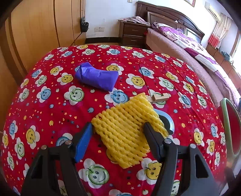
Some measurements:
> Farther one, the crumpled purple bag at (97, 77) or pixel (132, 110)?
crumpled purple bag at (97, 77)
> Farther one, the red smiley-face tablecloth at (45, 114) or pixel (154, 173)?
red smiley-face tablecloth at (45, 114)
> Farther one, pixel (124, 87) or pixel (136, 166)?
pixel (124, 87)
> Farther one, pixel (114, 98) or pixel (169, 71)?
pixel (169, 71)
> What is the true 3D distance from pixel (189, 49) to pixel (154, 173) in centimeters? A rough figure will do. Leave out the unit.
124
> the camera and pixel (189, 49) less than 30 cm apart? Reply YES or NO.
NO
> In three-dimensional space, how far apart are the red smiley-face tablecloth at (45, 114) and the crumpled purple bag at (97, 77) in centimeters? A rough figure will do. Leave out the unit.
11
